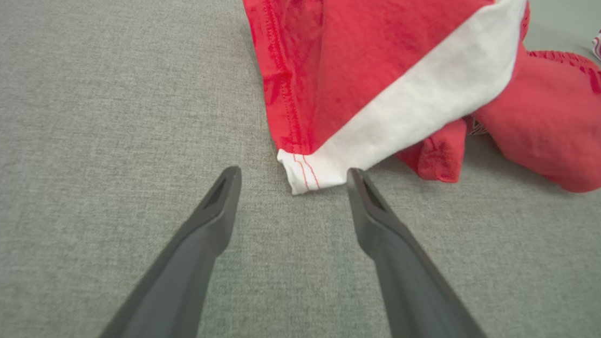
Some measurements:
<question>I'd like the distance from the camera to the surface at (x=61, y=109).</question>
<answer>12.9 cm</answer>
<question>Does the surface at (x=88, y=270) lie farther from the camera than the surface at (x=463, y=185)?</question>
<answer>no</answer>
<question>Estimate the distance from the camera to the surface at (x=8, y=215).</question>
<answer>10.1 cm</answer>
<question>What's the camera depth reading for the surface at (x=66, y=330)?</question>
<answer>9.1 cm</answer>
